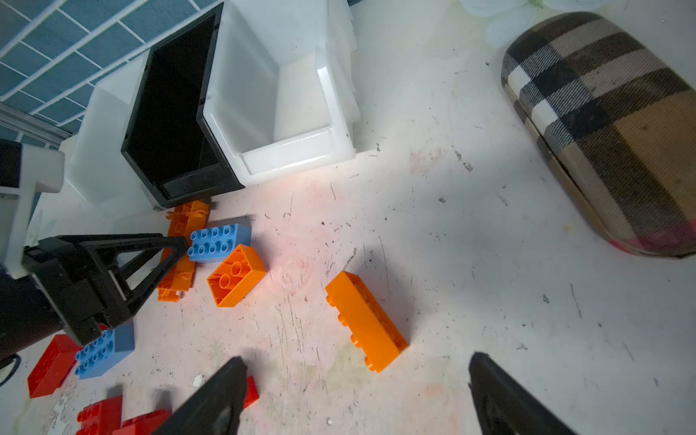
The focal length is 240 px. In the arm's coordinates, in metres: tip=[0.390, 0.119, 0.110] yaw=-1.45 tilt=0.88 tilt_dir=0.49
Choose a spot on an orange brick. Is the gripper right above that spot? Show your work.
Orange brick: pixel (365, 320)
Going straight down, the gripper lands at: (394, 348)
Gap right in the picture ≈ -0.019 m
Gap up in the picture ≈ 0.015 m
Picture right, in the arm's axes = (cos(yaw), sin(yaw)) = (cos(-1.45), sin(-1.45)) = (0.121, -0.993)
Picture up, in the arm's axes = (-sin(yaw), cos(yaw)) = (0.993, 0.121)
Move = gap right × picture right + gap up × picture up = -0.019 × (0.121, -0.993) + 0.015 × (0.993, 0.121) = (0.013, 0.021) m
Target = tip + move = (0.390, 0.119) + (0.013, 0.021) = (0.403, 0.140) m
Length of the move = √(0.013² + 0.021²) = 0.025 m
Lined up (within 0.02 m)? 0.025 ≥ 0.02, so no
